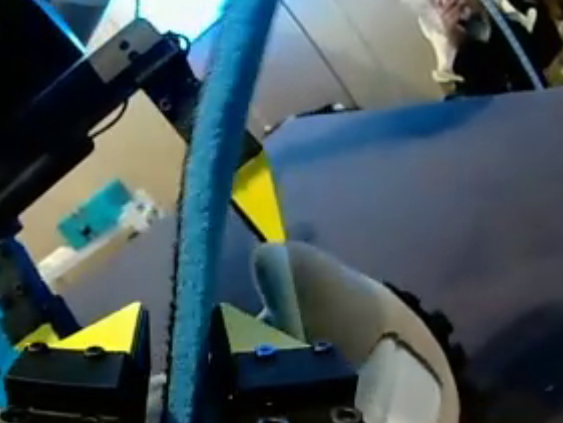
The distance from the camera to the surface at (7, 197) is 15.4 centimetres.
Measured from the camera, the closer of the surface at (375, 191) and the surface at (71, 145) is the surface at (71, 145).
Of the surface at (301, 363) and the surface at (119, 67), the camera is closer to the surface at (301, 363).
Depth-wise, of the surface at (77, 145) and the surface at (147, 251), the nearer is the surface at (77, 145).
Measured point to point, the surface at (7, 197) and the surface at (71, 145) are 3.7 centimetres apart.
